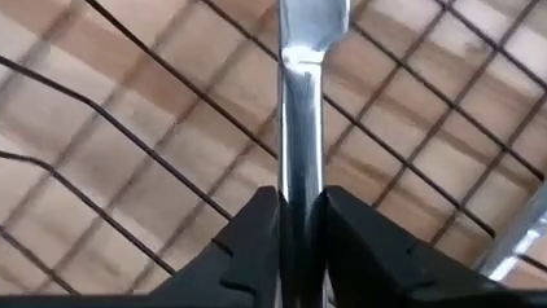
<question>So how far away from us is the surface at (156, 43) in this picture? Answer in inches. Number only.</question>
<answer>6.6</answer>
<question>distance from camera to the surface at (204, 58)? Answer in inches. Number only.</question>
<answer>6.6</answer>
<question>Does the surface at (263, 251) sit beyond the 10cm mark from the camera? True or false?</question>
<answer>False.</answer>
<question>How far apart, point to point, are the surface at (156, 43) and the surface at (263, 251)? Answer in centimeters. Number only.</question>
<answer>12.4</answer>
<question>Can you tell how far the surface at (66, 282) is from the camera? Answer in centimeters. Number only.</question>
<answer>16.4</answer>
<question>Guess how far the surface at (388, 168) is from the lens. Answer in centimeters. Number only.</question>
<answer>16.3</answer>
